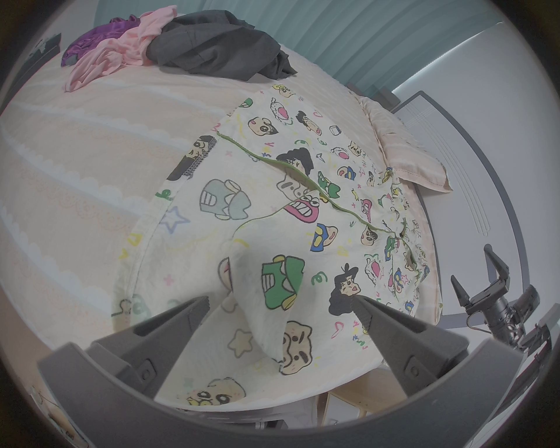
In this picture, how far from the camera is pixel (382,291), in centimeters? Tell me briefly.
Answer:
From the viewpoint of this photo, pixel (382,291) is 20.3 cm away.
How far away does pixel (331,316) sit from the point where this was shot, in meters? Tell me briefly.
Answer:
In camera coordinates, pixel (331,316) has a depth of 0.143 m.
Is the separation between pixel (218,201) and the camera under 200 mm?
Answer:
yes
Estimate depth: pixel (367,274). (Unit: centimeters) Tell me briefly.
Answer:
In camera coordinates, pixel (367,274) has a depth of 19.2 cm.
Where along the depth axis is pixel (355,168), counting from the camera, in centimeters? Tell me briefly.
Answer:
From the viewpoint of this photo, pixel (355,168) is 26.5 cm away.
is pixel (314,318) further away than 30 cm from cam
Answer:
no
